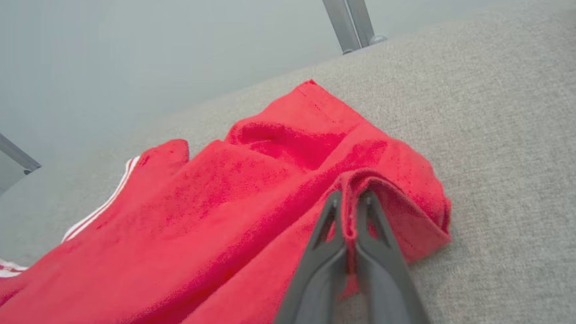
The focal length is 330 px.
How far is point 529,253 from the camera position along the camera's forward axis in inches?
4.59

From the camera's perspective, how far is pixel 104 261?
0.645 ft

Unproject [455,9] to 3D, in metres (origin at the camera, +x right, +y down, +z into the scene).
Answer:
(0.313, -0.287, 0.572)

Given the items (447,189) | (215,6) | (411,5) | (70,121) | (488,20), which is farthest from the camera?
(70,121)

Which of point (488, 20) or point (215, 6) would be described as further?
point (215, 6)

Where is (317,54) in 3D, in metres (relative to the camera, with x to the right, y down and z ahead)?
(0.064, -0.224, 0.684)

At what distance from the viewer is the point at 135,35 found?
28.61 inches

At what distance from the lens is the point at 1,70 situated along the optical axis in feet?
2.754

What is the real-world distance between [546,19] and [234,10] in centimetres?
55.5

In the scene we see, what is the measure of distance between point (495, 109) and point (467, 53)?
3.12 inches

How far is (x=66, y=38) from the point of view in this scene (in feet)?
2.477

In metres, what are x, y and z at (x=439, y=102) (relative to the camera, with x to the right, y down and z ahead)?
(0.100, -0.040, 0.204)

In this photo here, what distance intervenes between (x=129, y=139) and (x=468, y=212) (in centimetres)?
41.1

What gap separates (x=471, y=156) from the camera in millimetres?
161

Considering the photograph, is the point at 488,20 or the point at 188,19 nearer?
the point at 488,20

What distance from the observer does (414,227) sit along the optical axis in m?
0.117

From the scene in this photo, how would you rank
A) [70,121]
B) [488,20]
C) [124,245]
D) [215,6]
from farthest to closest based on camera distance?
[70,121] > [215,6] > [488,20] > [124,245]

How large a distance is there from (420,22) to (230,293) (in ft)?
2.095

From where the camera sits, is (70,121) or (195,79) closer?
(195,79)

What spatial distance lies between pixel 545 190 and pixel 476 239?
0.132ft

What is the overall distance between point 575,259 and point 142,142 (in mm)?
412

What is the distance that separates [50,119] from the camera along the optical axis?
3.036 ft

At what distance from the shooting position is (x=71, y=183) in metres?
0.411
